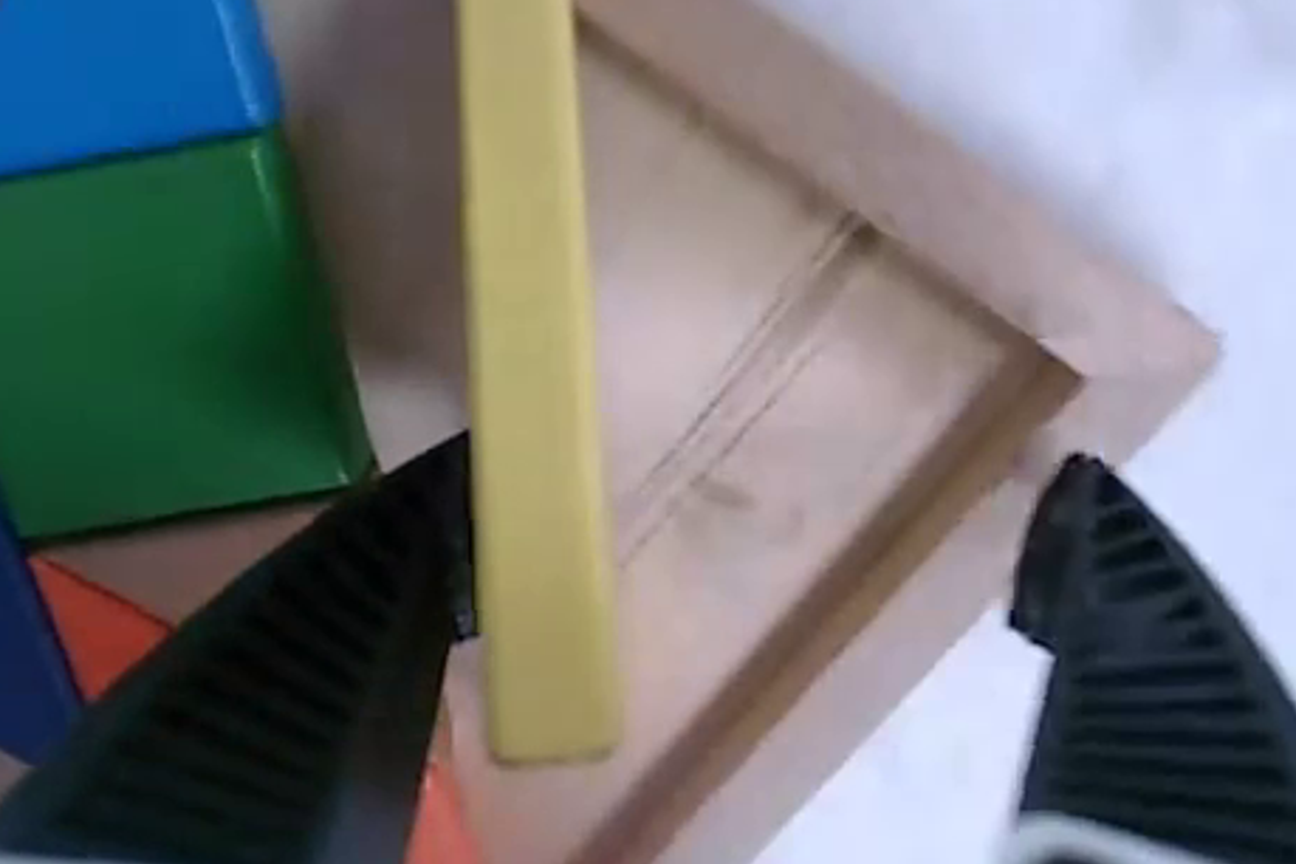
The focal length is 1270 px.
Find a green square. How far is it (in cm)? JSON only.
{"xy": [136, 326], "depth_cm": 12.1}
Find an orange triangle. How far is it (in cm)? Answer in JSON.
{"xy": [105, 633], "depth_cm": 13.4}
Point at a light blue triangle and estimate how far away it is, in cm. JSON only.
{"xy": [117, 40], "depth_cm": 11.4}
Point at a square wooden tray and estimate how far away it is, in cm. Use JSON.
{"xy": [856, 345], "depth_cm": 12.7}
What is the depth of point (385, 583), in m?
0.106
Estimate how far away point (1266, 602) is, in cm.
13.7
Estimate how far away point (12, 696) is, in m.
0.137
